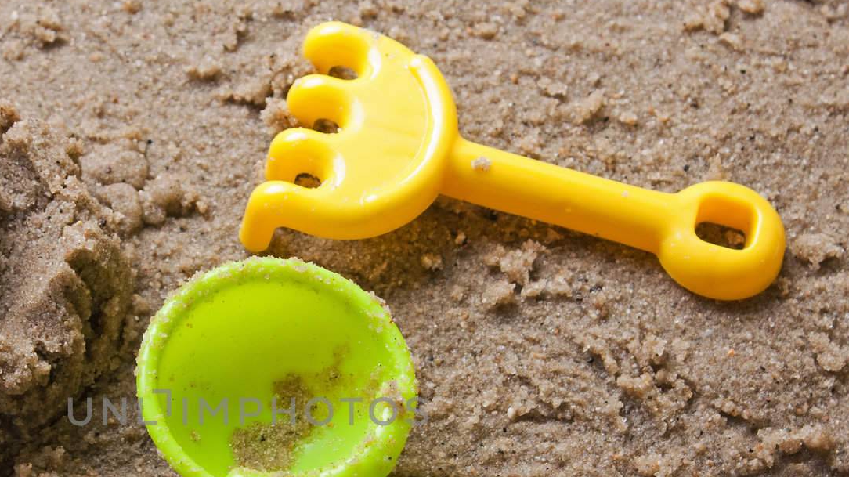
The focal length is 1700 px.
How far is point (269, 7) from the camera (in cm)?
47.6
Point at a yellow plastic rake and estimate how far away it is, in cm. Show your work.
Location: (439, 161)
Edge pixels: (282, 131), (782, 252)
Size in the image = sqrt((782 - 282)^2 + (252 - 131)^2) = 514 px
Physical size ≈ 13.3 cm
Depth = focal length * physical size / size in the image = 1700 * 13.3 / 514 = 44.0 cm
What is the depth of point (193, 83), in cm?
47.0
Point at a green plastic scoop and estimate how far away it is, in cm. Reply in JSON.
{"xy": [328, 453], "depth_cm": 41.9}
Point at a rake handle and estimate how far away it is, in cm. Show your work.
Location: (631, 215)
Edge pixels: (449, 165), (782, 255)
Size in the image = sqrt((782 - 449)^2 + (255 - 165)^2) = 345 px
Physical size ≈ 8.9 cm
Depth = focal length * physical size / size in the image = 1700 * 8.9 / 345 = 43.9 cm
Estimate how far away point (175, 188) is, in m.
0.453
